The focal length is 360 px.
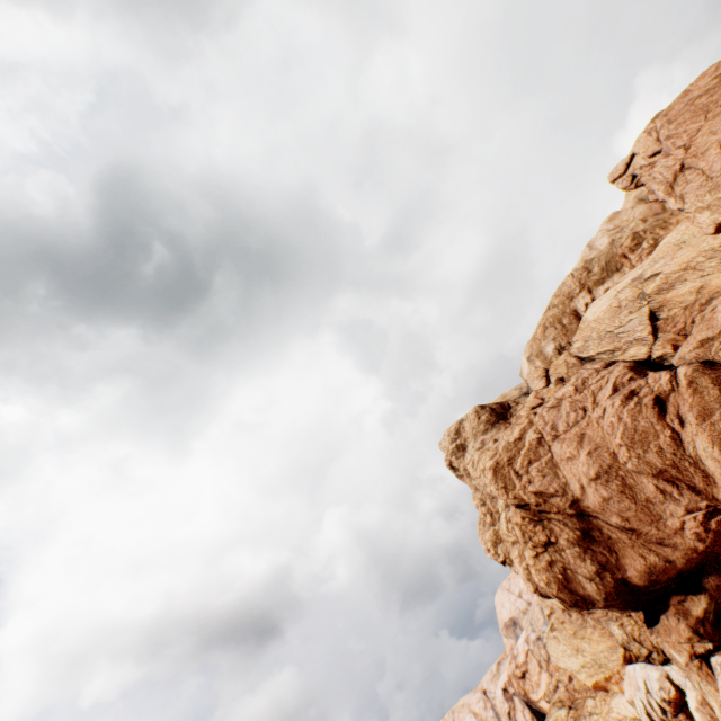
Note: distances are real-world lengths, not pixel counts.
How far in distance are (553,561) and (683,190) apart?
27958mm

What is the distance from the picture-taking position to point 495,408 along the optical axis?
39781 mm

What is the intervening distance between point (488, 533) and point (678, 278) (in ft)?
78.2

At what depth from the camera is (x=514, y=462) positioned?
26.5 m

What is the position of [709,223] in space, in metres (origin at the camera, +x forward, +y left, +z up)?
(23.36, -22.59, 8.87)

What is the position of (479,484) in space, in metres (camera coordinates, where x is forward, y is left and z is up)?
(34.00, -11.21, -11.74)

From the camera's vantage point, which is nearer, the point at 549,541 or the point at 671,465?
the point at 671,465

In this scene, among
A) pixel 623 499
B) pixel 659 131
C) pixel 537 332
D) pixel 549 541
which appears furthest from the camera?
pixel 537 332

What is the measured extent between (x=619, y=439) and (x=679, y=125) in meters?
23.2

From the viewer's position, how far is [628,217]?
35625 mm

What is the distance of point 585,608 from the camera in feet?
78.8

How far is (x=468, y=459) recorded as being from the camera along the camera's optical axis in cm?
3856

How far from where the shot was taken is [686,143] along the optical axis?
25.3 metres

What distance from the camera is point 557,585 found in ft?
80.4

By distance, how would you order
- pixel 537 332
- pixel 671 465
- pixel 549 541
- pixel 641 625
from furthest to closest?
pixel 641 625 → pixel 537 332 → pixel 549 541 → pixel 671 465

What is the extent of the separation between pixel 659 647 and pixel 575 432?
56960 millimetres

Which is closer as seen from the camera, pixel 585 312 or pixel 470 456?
pixel 585 312

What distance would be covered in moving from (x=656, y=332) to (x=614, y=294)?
702 cm

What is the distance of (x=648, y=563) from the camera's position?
20938mm

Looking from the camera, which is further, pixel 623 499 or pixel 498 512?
pixel 498 512

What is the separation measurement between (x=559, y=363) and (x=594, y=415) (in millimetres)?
12087

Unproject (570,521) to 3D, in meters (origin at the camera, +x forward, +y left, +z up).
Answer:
(23.58, -13.74, -10.50)

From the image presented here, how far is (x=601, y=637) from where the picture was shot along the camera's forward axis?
59.8 metres
